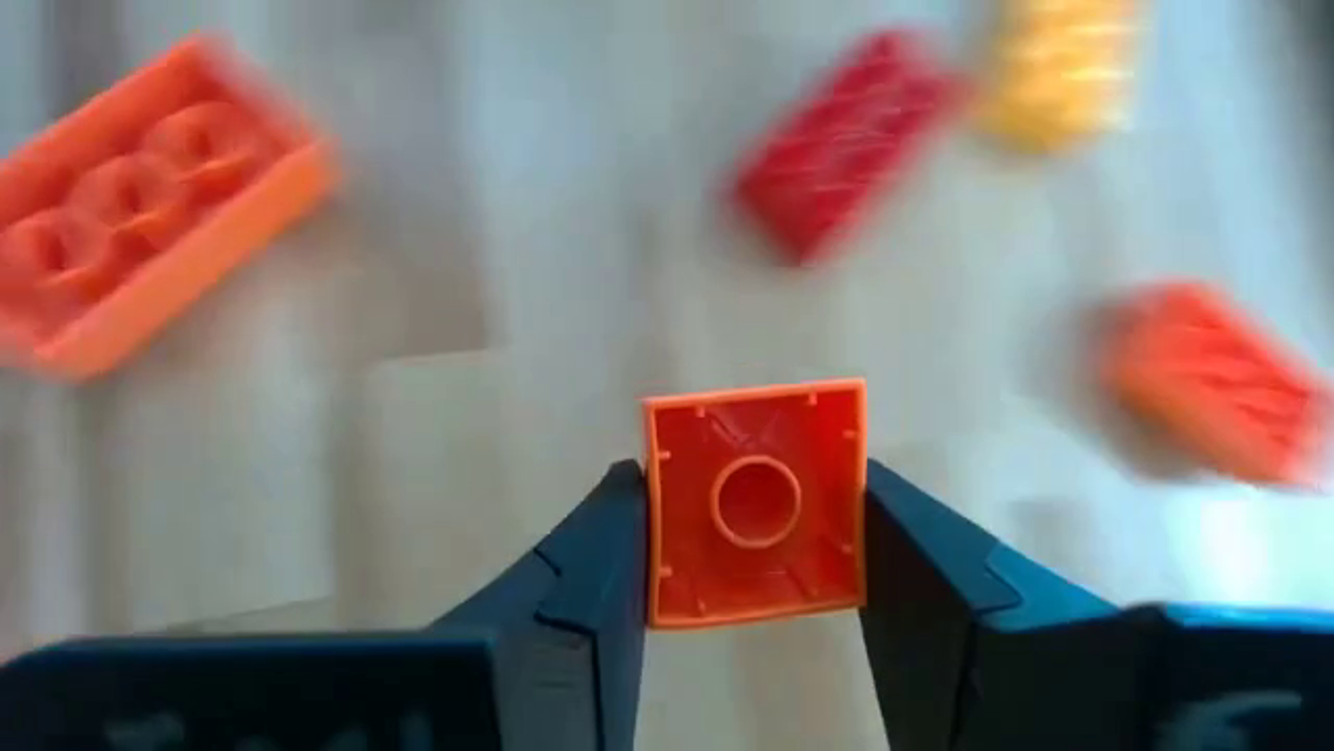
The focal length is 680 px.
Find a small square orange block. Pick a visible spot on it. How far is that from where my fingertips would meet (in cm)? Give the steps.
Where the fingertips would meet: at (745, 492), depth ≈ 10.9 cm
Small square orange block: at (1197, 368), depth ≈ 19.7 cm
Ahead = object depth − fingertip depth = 19.7 − 10.9 = 8.8 cm
Right of the fingertips ≈ 14.2 cm
Down from the fingertips ≈ -2.1 cm
Distance = √(ahead² + right² + down²) = √(8.8² + 14.2² + (-2.1)²) = 16.8 cm
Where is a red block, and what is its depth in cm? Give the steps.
Pixel: (841, 147)
Opposite edges: (766, 225), (929, 58)
Size in pixels = √((929 − 766)² + (225 − 58)²) = 233 px
Physical size ≈ 6.6 cm
Depth = focal length × physical size / size in pixels = 680 × 6.6 / 233 = 19.3 cm
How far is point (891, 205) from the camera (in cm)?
19.9
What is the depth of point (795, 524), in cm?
9.3
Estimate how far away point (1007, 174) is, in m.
0.213
